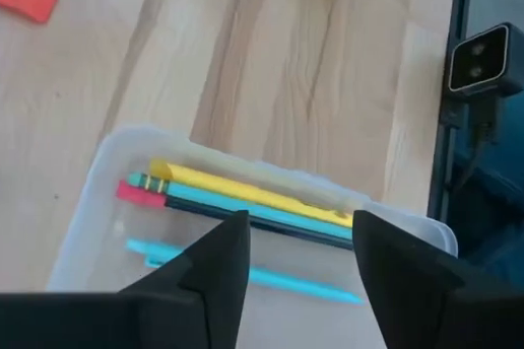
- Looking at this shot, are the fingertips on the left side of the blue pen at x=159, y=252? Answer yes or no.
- no
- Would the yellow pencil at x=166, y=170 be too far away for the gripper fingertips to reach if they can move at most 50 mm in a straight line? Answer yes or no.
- yes
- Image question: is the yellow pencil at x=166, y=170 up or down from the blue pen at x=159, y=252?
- up
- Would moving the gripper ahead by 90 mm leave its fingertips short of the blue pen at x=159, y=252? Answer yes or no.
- no
